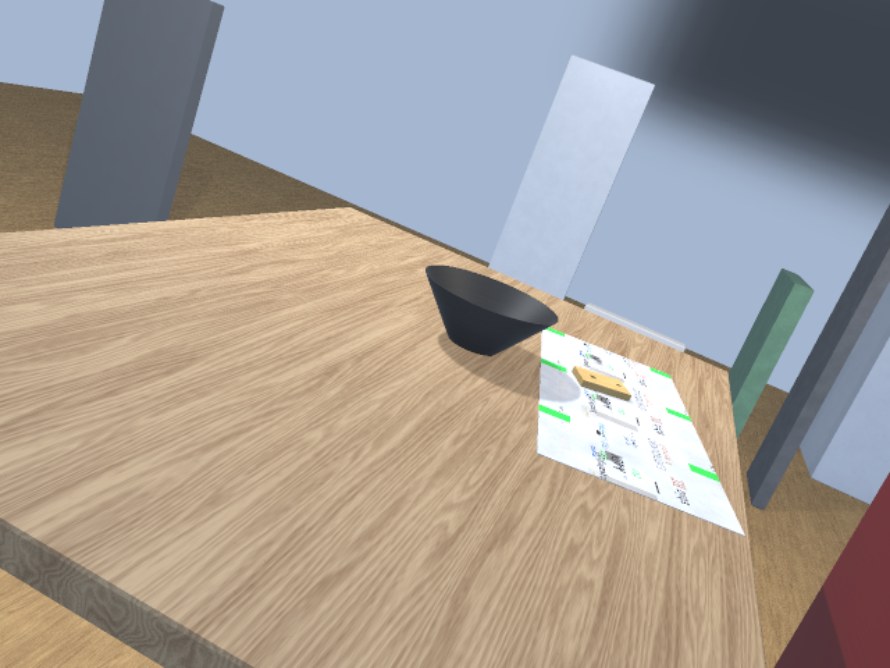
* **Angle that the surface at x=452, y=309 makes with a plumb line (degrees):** 39 degrees
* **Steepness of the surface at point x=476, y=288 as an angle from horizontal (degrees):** 52 degrees
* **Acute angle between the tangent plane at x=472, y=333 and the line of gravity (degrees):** 39 degrees
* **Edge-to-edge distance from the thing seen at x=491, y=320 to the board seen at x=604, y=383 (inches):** 3.3 inches
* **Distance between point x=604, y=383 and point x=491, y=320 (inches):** 8.0 inches
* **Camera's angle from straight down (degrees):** 74 degrees
